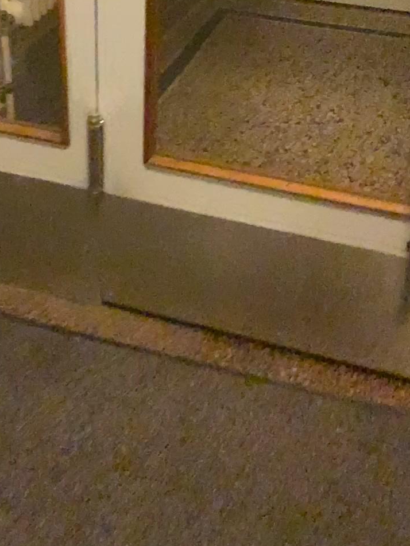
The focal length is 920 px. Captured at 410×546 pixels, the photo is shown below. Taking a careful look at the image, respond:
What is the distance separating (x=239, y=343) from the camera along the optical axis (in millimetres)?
2041

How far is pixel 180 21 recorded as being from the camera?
367 centimetres

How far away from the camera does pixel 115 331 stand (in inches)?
82.2

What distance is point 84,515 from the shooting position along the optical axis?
1685mm

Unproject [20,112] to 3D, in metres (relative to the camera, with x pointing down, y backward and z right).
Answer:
(-0.49, -2.74, -0.56)

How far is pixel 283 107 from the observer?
3089 millimetres

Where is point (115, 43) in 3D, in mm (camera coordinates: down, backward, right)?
(-443, -1728, -173)

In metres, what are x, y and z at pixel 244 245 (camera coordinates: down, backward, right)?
(-0.06, -1.88, 0.08)

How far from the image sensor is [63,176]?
193 cm

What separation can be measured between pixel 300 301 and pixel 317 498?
40cm

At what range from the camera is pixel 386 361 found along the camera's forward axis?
1959 millimetres

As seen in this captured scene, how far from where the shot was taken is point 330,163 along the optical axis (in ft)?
9.24

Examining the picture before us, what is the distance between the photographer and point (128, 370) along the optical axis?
1.99m
